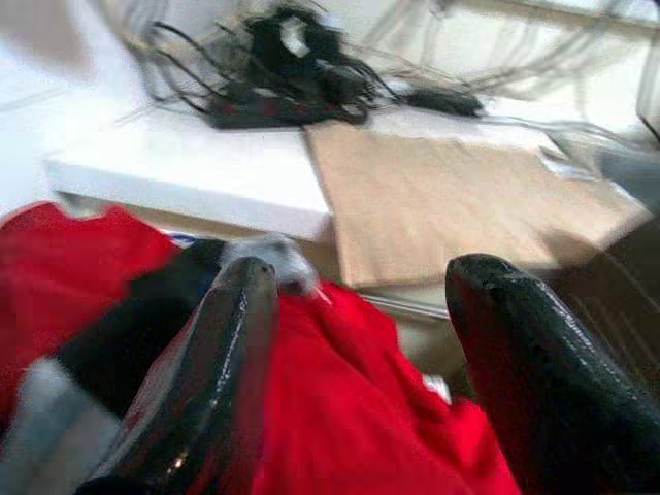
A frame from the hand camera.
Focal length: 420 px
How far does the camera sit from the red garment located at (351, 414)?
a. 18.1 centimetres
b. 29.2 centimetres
a. 18.1 centimetres
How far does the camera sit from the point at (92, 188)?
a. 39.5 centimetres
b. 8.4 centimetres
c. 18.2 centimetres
a. 39.5 centimetres
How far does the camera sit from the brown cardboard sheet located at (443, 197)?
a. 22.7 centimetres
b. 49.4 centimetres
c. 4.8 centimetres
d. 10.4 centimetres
b. 49.4 centimetres
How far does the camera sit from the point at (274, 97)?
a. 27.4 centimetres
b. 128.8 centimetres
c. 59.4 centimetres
c. 59.4 centimetres
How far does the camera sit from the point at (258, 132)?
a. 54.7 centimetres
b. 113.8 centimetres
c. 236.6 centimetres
a. 54.7 centimetres
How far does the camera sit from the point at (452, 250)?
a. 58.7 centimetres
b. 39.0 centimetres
b. 39.0 centimetres
